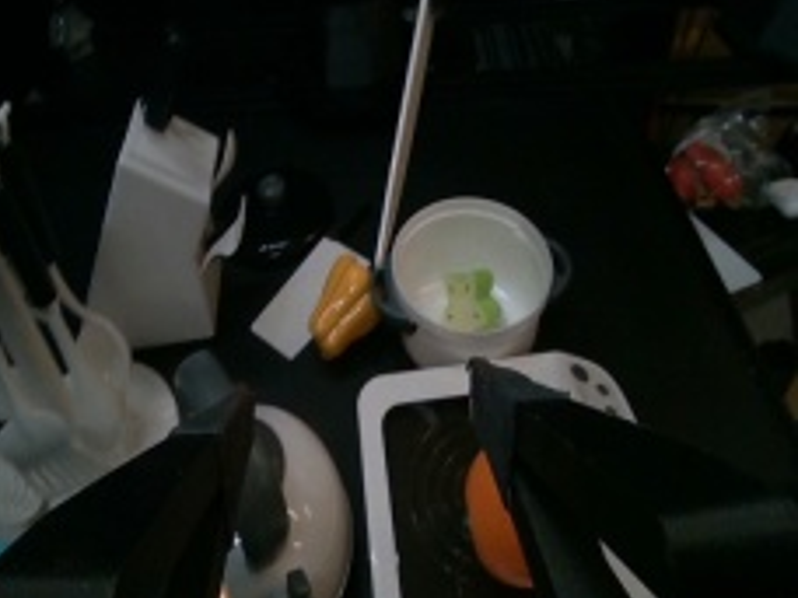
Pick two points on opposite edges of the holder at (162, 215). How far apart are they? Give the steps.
Actual size ≈ 10.1 cm
Edges: (103, 217), (232, 248)
Apparent size = √((232 - 103)² + (248 - 217)²) = 133 px
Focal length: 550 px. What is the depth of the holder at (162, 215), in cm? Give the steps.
Depth = focal length × actual size / apparent size = 550 × 10.1 / 133 = 41.8 cm
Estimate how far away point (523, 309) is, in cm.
45.7
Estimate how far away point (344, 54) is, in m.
0.683
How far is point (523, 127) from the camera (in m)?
0.668
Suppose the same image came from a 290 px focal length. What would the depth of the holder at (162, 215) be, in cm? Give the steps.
Depth = focal length × actual size / apparent size = 290 × 10.1 / 133 = 22.0 cm
